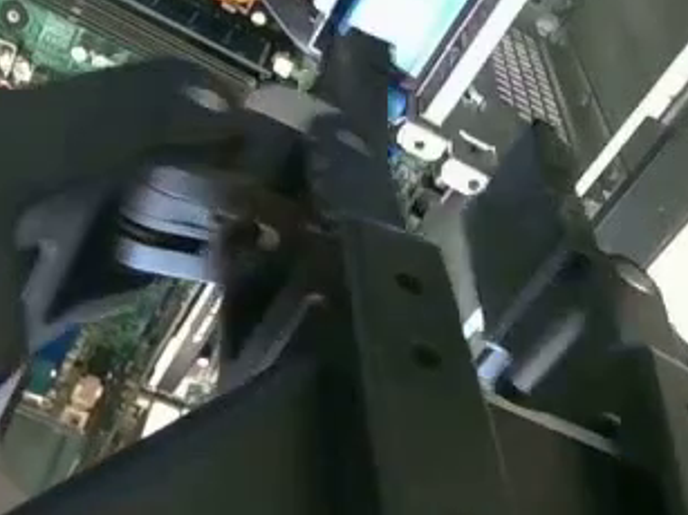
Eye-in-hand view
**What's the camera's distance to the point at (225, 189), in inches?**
4.2 in

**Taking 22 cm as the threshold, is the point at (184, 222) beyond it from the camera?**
no

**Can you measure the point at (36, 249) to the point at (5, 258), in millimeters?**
12 mm

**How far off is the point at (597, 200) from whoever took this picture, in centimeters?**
21.8 cm

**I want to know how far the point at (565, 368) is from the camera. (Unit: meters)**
0.121 m

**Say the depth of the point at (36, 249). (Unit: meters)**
0.090 m

